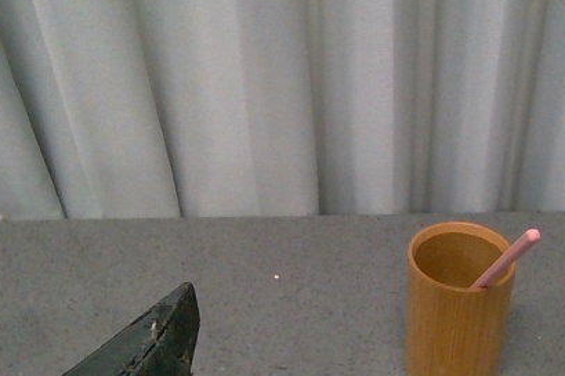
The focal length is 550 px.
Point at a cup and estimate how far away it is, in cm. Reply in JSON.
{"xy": [456, 322], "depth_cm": 39.9}
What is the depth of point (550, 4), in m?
0.611
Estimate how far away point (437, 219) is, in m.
0.676
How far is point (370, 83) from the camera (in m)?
0.605
